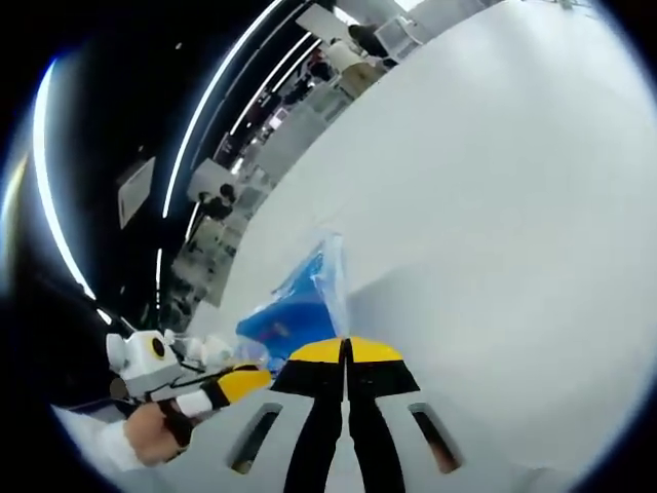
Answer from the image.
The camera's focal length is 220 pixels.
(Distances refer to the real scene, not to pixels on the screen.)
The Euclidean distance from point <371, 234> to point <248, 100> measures 559.6 centimeters.
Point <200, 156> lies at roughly 400.0 centimeters from the camera.
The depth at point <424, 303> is 15.9 centimeters.
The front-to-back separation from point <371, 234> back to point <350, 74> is 176.1 centimeters.
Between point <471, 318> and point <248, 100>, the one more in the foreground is point <471, 318>.
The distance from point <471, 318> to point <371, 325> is 9.5 centimeters.
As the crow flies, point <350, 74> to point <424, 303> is 273.3 centimeters.
